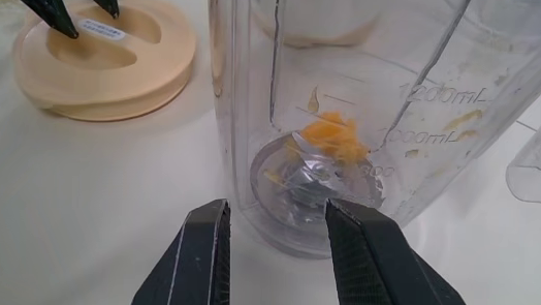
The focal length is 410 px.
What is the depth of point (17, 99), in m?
0.284
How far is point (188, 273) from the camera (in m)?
0.067
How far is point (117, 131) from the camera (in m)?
0.273
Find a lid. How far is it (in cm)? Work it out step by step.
Pixel: (127, 64)
Endpoints: (14, 67), (195, 53)
Apparent span = sqrt((195 - 14)^2 + (67 - 53)^2) = 182 px
Physical span ≈ 12.5 cm
Distance = focal length * physical span / apparent span = 410 * 12.5 / 182 = 28.2 cm
